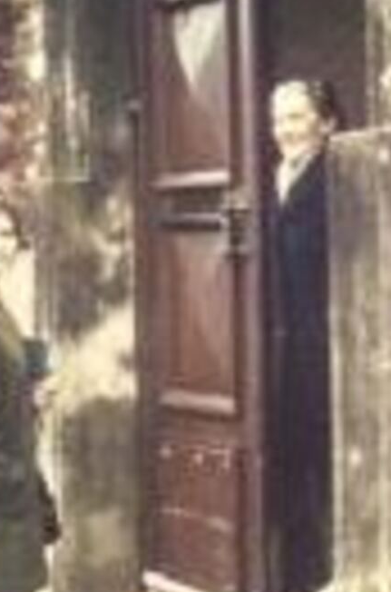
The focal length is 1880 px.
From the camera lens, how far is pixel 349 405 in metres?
4.76

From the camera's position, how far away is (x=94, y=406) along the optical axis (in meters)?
6.50

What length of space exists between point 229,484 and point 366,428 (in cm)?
158

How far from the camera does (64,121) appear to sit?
6447mm

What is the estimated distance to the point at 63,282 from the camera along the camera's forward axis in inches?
252

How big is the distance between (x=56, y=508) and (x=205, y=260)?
0.97 metres

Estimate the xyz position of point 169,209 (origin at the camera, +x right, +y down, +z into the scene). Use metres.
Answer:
(-0.09, -0.30, 6.47)

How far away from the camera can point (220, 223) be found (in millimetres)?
6145

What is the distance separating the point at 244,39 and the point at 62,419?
1.45m

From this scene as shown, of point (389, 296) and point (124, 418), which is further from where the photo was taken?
point (124, 418)

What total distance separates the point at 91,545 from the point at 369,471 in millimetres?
2018

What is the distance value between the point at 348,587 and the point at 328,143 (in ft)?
3.77

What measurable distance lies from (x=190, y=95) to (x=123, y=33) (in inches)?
15.1

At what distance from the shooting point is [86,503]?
648 cm

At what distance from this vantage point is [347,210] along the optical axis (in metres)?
4.70

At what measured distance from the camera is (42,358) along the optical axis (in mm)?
5367

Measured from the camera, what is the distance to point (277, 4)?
5.97m

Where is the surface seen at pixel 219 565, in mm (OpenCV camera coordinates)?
(81, 889, 6239)

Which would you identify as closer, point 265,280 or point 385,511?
point 385,511

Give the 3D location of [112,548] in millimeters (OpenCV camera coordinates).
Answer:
(-289, 875, 6539)
